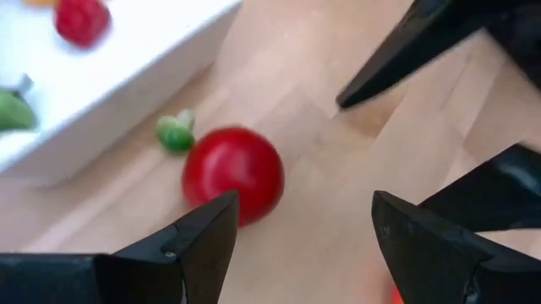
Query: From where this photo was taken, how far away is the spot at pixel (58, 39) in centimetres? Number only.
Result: 19.5
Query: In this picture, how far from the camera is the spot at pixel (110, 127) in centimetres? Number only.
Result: 16.7
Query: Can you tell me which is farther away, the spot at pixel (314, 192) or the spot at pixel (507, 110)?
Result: spot at pixel (507, 110)
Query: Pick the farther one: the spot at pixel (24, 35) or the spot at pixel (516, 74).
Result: spot at pixel (516, 74)
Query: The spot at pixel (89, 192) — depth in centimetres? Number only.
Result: 18.3
